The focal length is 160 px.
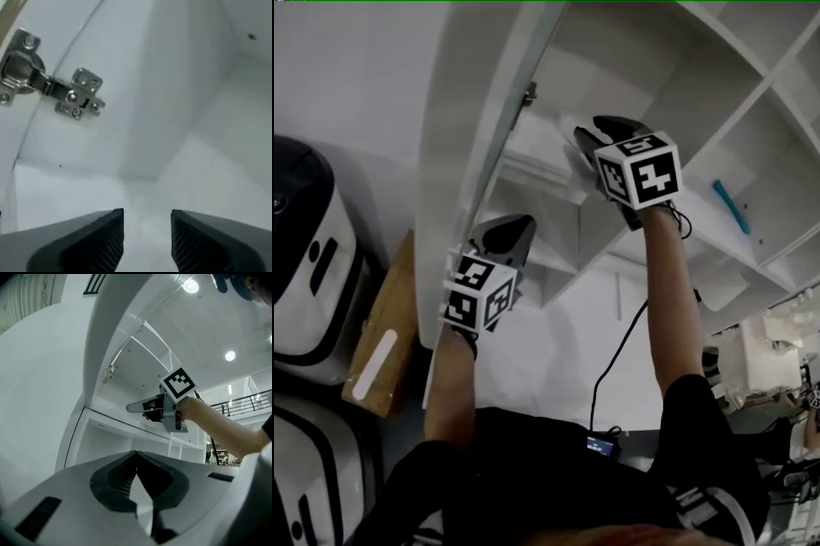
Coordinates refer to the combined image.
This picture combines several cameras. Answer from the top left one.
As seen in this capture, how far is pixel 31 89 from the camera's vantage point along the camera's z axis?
12.2cm

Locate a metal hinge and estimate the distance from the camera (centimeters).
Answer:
(43, 85), 12.3 centimeters

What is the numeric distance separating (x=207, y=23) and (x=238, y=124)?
0.534ft

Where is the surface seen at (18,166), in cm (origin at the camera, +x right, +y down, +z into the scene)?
(-12.4, 3.2, 15.0)

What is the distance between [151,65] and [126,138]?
9.7 centimetres

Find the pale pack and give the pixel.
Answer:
(142,263)

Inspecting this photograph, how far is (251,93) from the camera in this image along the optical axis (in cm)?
22.9

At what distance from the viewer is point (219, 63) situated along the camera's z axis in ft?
0.77

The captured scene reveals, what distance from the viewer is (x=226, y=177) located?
227 millimetres

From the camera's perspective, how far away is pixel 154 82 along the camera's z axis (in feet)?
0.63

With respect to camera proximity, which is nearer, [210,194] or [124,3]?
[124,3]

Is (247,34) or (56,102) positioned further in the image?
(247,34)

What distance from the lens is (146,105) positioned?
0.20 m

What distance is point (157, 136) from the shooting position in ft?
0.81

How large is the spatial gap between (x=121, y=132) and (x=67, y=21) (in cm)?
13.4

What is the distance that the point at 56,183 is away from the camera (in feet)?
0.56

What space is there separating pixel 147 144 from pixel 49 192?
148 millimetres

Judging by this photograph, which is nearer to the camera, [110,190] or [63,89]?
[63,89]

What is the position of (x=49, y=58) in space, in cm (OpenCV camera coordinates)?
(-7.2, -6.4, 11.9)
